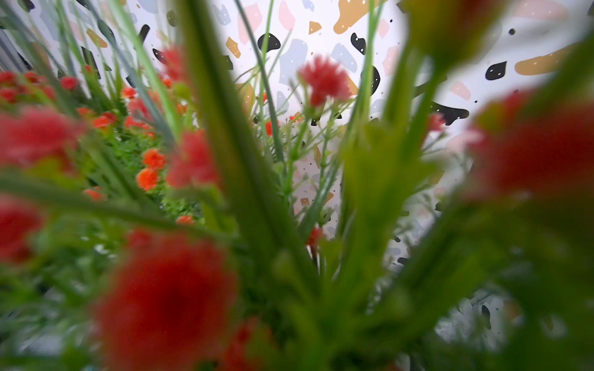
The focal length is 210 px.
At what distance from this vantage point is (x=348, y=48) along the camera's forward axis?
12.16 inches

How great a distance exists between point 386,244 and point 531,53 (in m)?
0.381

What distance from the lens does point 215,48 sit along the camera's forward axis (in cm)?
6.3

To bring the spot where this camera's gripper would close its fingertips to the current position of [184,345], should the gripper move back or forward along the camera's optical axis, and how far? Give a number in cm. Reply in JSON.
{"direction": "back", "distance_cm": 4.7}

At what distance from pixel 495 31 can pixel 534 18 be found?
0.035m

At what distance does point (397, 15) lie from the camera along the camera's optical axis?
27.2cm

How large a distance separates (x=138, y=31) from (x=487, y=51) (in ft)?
1.800

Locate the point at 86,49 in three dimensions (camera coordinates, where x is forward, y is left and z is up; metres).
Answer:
(0.419, 0.418, 0.253)

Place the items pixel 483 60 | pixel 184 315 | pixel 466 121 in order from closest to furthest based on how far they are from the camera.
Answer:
pixel 184 315 → pixel 483 60 → pixel 466 121

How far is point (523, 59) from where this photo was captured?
26.5 cm

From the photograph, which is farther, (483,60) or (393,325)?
(483,60)

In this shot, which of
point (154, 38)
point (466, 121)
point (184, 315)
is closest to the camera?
point (184, 315)

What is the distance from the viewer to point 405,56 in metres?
0.061

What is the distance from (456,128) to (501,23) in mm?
127

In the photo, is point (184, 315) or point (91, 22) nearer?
point (184, 315)

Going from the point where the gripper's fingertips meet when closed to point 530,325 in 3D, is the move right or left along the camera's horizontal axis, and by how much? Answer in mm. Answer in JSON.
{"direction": "right", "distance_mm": 49}

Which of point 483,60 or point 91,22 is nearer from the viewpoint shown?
point 483,60

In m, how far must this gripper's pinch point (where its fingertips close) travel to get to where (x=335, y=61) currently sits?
0.330

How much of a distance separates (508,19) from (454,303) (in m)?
0.365

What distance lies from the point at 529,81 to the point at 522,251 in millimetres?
380

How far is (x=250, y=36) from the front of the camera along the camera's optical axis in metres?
0.331

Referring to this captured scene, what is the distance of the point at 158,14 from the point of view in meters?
0.349

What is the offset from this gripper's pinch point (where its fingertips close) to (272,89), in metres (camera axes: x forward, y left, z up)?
(0.286, 0.038, 0.211)

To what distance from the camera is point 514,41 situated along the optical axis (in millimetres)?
258

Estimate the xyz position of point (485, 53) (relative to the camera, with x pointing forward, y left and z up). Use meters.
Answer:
(0.272, -0.253, 0.159)

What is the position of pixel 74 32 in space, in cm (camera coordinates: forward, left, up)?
(40.2, 42.3, 27.4)

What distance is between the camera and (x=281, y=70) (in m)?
0.355
